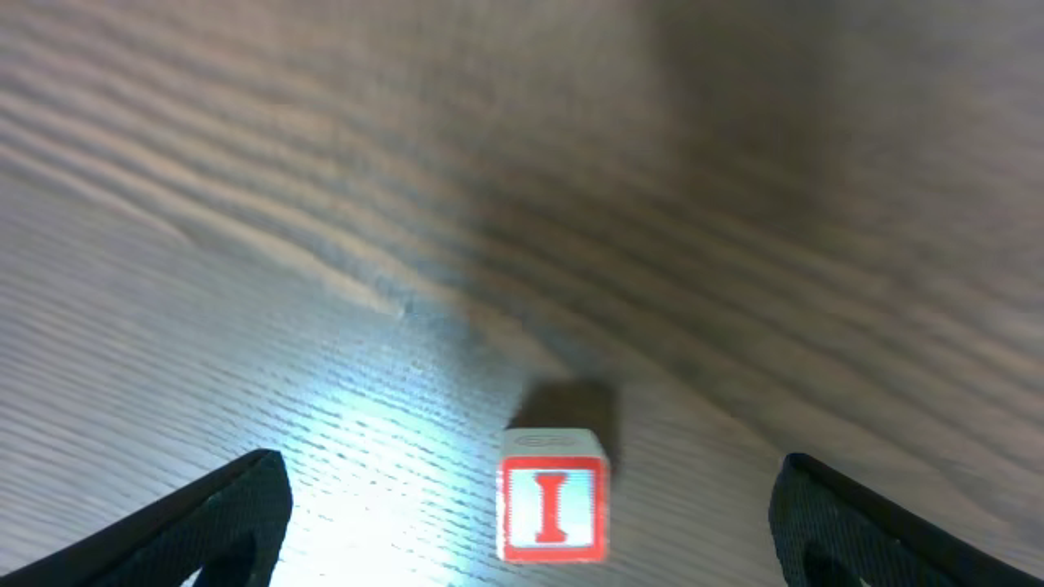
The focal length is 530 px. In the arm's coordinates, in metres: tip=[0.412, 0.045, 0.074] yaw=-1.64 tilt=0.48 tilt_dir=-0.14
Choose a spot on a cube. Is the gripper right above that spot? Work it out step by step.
Cube: pixel (552, 475)
Where the gripper would land: (513, 401)
Offset right in the image ≈ 0.010 m
Offset up in the image ≈ -0.015 m
Image right, in the arm's axes = (cos(yaw), sin(yaw)) = (cos(-1.64), sin(-1.64)) = (-0.069, -0.998)
Image up, in the arm's axes = (-sin(yaw), cos(yaw)) = (0.998, -0.069)
Move = offset right × image right + offset up × image up = 0.010 × (-0.069, -0.998) + (-0.015) × (0.998, -0.069) = (-0.016, -0.009) m
Target = tip + move = (0.412, 0.045) + (-0.016, -0.009) = (0.396, 0.036) m
Distance to move = √((-0.016)² + (-0.009)²) = 0.018 m
Lined up (within 0.02 m)? 0.018 < 0.02, so yes
